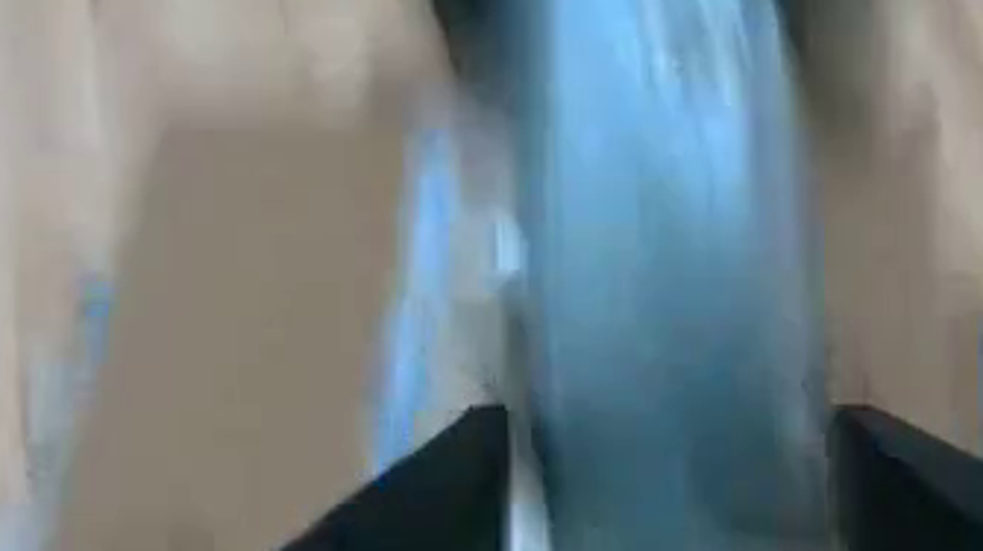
Across and up/down, how far is the grey bar located at (x=649, y=312) from where the TCP is pointing? In cm, please.
Answer:
0.4 left, then 1.2 up
What's the along-axis gap between the gripper tips and the grey bar located at (x=649, y=312)? In cm, please.
Answer:
1.4
